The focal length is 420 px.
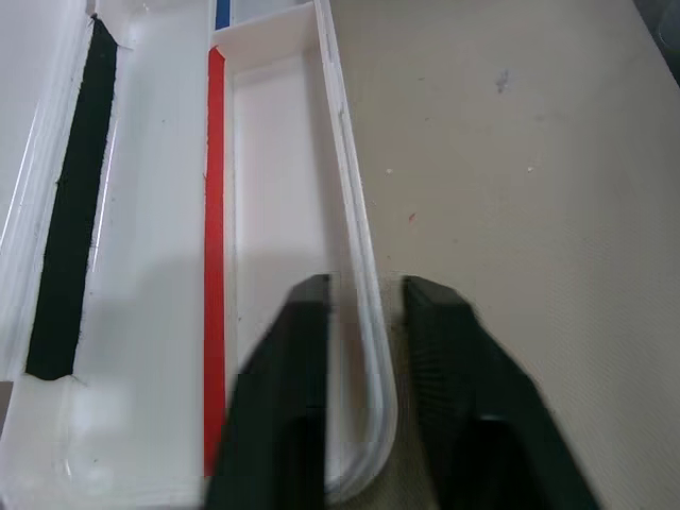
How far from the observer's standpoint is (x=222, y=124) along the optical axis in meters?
0.14

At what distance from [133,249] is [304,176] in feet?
0.18

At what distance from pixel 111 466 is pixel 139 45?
0.480 ft

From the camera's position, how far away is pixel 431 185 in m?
0.12

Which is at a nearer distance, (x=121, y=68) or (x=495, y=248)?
(x=495, y=248)

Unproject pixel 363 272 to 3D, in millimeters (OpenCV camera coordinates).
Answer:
(6, 4, 105)

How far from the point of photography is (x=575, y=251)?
0.361 feet

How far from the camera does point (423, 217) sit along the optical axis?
0.390 feet

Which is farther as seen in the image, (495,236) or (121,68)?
(121,68)

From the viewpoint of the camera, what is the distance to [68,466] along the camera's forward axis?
0.10m

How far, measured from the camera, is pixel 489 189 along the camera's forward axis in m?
0.12

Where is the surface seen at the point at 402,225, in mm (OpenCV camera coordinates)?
(17, -9, 118)

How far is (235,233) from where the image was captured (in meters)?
0.12

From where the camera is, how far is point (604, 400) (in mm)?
94

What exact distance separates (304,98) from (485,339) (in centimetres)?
10.2

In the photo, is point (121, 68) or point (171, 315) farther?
point (121, 68)

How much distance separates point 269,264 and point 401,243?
37 mm

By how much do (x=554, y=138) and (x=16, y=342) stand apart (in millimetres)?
158

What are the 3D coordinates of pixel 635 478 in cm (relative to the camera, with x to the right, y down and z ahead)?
(6.2, 4.6, 8.6)

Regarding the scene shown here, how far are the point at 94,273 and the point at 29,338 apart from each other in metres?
0.03

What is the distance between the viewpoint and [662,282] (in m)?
0.10
